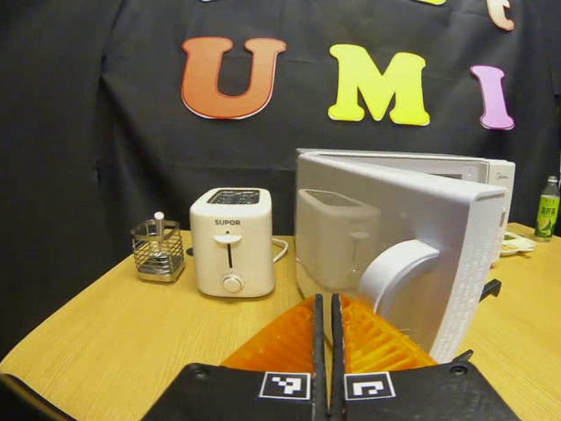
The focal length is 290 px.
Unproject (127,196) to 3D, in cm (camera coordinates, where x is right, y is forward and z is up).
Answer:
(-45.8, 76.5, 3.1)

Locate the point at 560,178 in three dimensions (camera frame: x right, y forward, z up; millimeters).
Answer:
(1159, 756, 104)

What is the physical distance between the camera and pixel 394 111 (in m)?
0.764

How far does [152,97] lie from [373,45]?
69.5cm

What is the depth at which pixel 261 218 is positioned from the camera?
39.4 centimetres

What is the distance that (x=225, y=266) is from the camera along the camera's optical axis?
39.2 centimetres

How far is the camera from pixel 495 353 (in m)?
0.228

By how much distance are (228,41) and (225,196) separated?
0.572m

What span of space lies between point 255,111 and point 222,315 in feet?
1.974

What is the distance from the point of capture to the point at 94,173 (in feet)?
2.253

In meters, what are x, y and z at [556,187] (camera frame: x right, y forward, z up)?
(0.711, 0.480, 0.038)

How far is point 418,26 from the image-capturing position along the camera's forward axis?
69.4cm

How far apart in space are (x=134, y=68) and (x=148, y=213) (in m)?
0.489

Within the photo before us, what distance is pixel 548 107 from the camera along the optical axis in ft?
2.279

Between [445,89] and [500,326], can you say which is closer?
[500,326]

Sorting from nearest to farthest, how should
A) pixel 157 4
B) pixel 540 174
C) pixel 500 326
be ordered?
pixel 500 326 → pixel 157 4 → pixel 540 174

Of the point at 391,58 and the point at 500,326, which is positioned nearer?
the point at 500,326

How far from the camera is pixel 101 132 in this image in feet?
2.246

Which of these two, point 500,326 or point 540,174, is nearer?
point 500,326

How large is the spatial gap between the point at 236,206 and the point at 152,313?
217 mm

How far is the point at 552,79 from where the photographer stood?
668 millimetres

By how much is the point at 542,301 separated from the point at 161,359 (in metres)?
0.559

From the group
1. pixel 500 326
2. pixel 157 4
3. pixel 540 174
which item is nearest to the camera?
pixel 500 326
